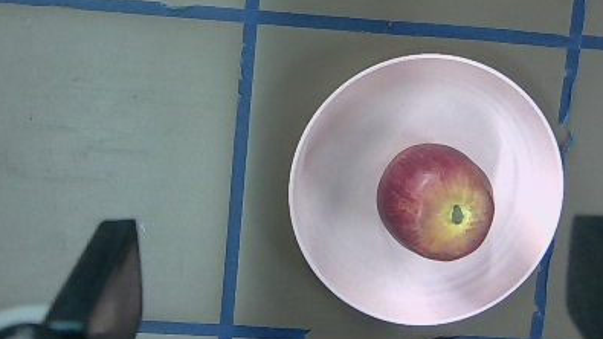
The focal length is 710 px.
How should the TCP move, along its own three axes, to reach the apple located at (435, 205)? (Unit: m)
0.068 m to the right / 0.111 m down / 0.282 m forward.
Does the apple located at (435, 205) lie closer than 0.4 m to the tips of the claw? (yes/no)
Yes.
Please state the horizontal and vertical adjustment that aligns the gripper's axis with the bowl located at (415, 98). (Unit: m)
0.064 m to the right / 0.060 m down.
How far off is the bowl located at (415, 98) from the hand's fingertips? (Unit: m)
0.367 m.
